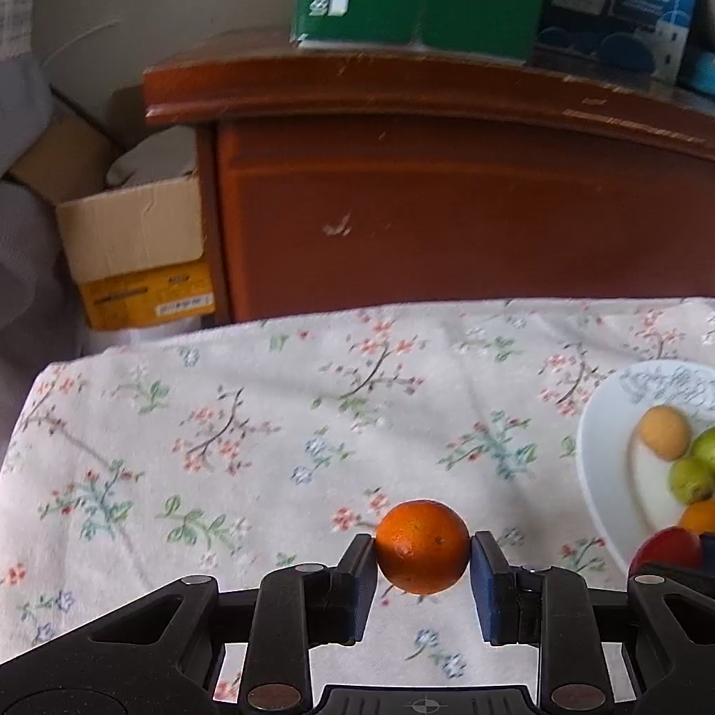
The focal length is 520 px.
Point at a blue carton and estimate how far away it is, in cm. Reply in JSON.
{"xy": [621, 1], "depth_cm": 35.6}
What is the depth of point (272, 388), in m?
0.276
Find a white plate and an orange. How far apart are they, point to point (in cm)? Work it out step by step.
White plate: at (621, 475), depth ≈ 25.0 cm
Orange: at (420, 537), depth ≈ 14.3 cm
Difference in the image plane ≈ 10.0 cm
Depth difference = 25.0 - 14.3 = 10.7 cm
Straight-line distance = √(difference in the image plane² + depth difference²) = √(10.0² + 10.7²) = 14.6 cm
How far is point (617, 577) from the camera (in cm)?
21.9
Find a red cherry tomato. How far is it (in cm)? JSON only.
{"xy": [675, 544], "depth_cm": 15.8}
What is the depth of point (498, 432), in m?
0.273
